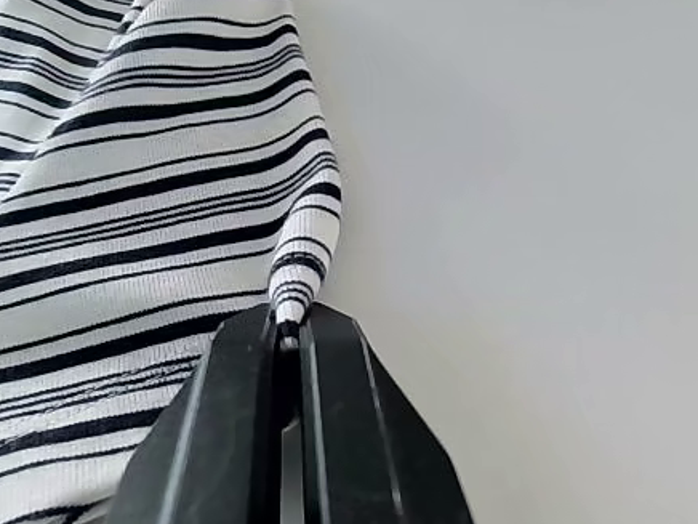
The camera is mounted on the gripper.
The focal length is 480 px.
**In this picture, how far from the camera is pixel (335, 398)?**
0.065 m

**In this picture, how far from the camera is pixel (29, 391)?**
0.094 m

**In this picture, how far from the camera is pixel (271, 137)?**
0.128 m

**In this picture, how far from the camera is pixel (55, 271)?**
0.105 m

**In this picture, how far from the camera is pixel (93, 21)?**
0.150 m

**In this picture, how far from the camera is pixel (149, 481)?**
0.056 m

